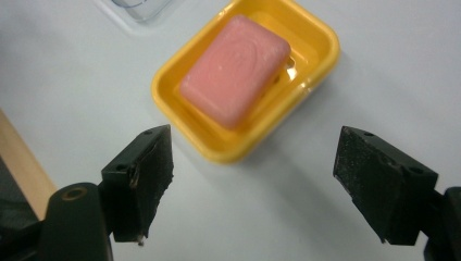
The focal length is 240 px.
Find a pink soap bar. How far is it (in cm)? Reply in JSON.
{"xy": [240, 62], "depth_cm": 17.0}
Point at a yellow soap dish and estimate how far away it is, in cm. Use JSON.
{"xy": [223, 144], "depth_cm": 17.8}
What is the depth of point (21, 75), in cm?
25.0
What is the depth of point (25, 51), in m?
0.256
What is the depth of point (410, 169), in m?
0.067
